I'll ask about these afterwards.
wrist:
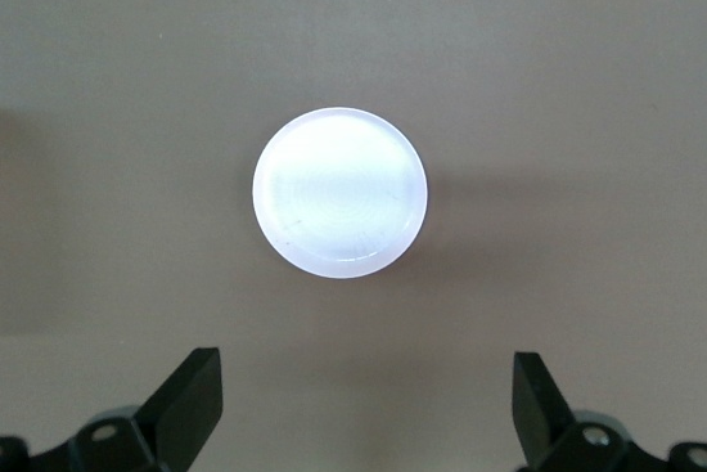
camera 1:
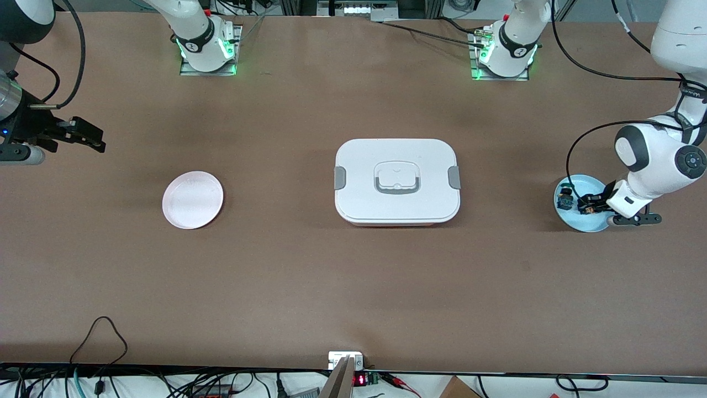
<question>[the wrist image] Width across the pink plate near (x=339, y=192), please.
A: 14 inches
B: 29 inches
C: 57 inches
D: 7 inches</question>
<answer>D</answer>
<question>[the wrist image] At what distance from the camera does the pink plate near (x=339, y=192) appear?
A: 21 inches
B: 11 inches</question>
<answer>A</answer>
